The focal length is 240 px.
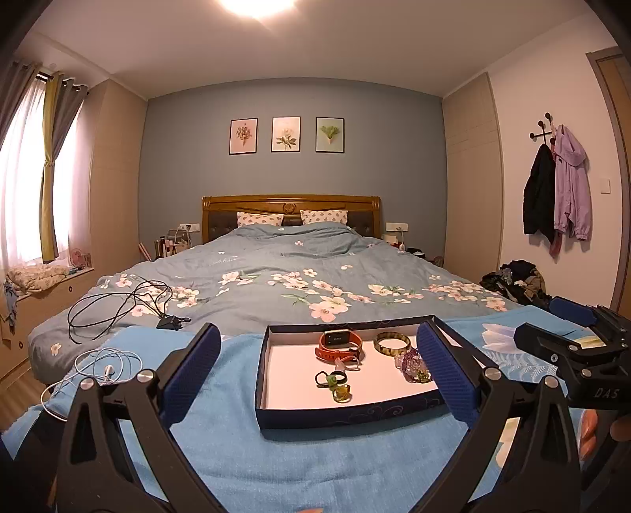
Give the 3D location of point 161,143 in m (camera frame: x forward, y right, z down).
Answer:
(2.176, -1.831, -1.290)

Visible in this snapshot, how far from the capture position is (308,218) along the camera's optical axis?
2.239 m

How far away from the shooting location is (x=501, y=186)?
1.612 meters

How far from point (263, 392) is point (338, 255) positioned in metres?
1.400

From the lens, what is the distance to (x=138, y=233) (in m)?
2.326

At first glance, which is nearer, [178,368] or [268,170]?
[178,368]

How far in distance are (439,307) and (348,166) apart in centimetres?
199.1

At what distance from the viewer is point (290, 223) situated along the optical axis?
2261 millimetres

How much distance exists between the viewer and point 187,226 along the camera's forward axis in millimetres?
2363

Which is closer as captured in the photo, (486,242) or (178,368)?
(178,368)

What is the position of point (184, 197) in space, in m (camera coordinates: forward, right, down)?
(2.315, -1.462, -0.620)

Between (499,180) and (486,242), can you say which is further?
(486,242)

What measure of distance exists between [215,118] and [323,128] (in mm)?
1201

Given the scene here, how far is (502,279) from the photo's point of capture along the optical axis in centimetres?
138.7

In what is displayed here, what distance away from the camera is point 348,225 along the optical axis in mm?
2303

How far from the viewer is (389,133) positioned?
2337 millimetres

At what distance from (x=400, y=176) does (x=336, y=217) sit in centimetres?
90.6

